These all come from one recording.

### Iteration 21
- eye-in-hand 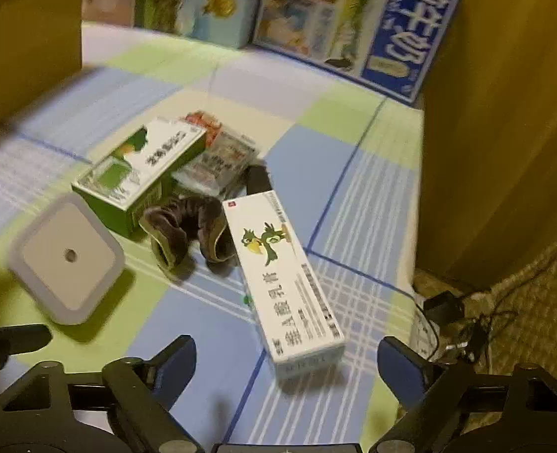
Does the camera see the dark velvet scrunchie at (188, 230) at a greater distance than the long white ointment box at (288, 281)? yes

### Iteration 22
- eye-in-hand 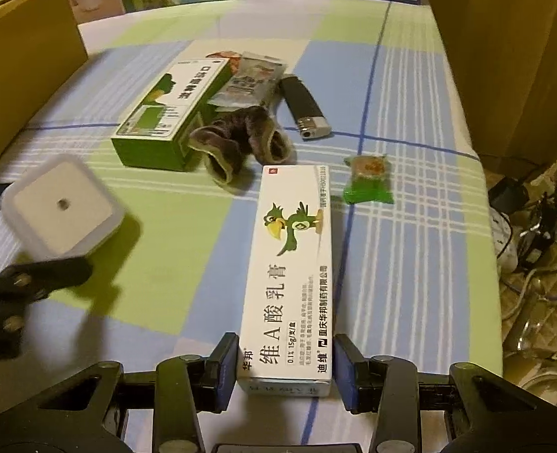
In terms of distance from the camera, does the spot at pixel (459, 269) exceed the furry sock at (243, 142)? no

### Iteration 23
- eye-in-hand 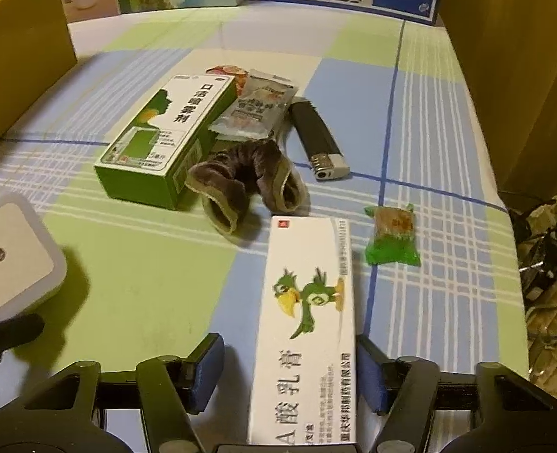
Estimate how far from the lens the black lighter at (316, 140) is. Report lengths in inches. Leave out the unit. 10.0
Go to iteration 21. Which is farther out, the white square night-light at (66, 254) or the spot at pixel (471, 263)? spot at pixel (471, 263)
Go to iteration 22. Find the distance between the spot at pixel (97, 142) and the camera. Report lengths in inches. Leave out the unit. 11.9
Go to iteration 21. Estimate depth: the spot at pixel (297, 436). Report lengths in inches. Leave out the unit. 7.2
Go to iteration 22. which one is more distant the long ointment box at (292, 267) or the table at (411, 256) table
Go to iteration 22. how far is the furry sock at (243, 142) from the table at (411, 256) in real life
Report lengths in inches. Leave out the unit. 5.2
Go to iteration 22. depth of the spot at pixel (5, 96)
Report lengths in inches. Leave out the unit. 12.0
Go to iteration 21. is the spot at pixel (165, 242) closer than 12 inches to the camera yes
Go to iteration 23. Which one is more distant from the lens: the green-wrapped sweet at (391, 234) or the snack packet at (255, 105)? snack packet
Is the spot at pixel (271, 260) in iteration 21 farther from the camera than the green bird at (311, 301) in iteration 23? yes
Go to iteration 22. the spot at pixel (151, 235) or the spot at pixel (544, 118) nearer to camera spot at pixel (151, 235)
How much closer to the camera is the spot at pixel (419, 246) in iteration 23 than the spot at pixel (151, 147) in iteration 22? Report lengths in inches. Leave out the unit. 1.9
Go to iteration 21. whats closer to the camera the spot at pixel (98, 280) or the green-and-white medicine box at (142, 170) spot at pixel (98, 280)
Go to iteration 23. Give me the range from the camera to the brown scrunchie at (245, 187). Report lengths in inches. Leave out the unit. 7.9
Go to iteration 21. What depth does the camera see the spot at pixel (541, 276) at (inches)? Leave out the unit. 23.6
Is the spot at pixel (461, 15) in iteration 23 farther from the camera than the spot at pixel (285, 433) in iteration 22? yes
